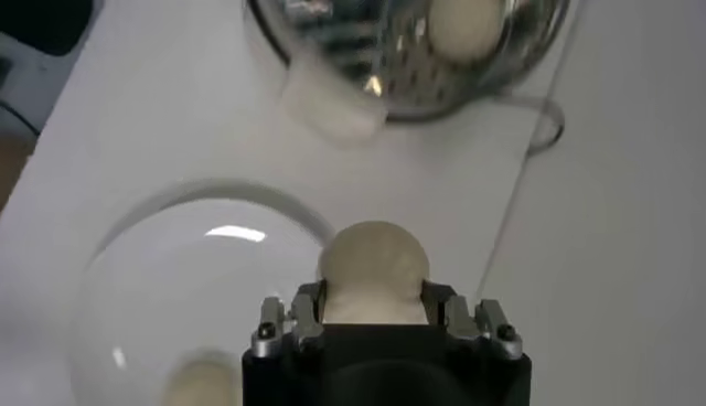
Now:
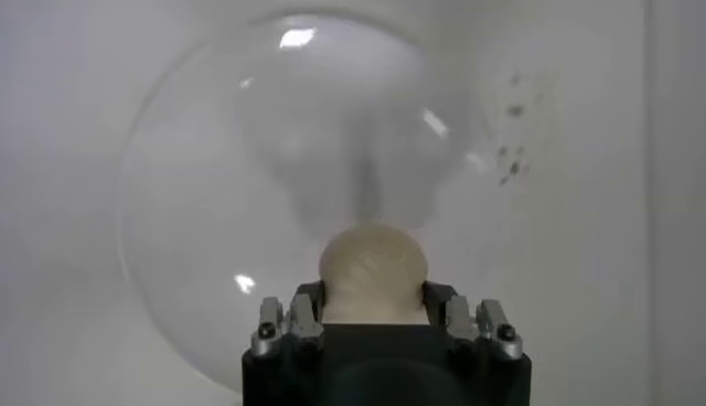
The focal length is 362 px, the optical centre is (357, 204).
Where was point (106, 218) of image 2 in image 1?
[79, 281]
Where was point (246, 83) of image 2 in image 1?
[217, 221]
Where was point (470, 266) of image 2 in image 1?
hidden
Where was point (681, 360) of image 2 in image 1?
out of view
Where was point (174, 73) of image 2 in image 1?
[170, 204]
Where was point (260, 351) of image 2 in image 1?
on the gripper
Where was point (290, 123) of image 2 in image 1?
[238, 254]
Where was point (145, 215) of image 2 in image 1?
[110, 289]
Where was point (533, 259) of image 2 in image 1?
hidden
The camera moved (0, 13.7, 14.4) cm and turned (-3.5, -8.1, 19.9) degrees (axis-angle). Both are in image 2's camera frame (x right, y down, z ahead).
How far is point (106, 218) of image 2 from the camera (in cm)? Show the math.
In image 1: (79, 281)
Lens distortion: small
Corrected for the turn = (79, 281) rotated by (3.5, 8.1, -19.9) degrees = (189, 326)
Shift in y = 326 - 218 = 108 px
Pixels from centre = 326 - 204 = 122 px
Depth = (focal length * move down - pixels from centre * move ahead) / shift = (362 * 13.7 - 122 * 14.4) / 108 = (4959.4 - 1756.8) / 108 = 3202.6 / 108 = 29.7 cm
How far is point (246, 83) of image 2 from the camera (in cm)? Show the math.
In image 1: (217, 221)
Lens distortion: small
Corrected for the turn = (217, 221) rotated by (3.5, 8.1, -19.9) degrees = (282, 235)
Shift in y = 235 - 83 = 152 px
Pixels from centre = 235 - 204 = 31 px
Depth = (focal length * move down - pixels from centre * move ahead) / shift = (362 * 13.7 - 31 * 14.4) / 152 = (4959.4 - 446.4) / 152 = 4513 / 152 = 29.7 cm
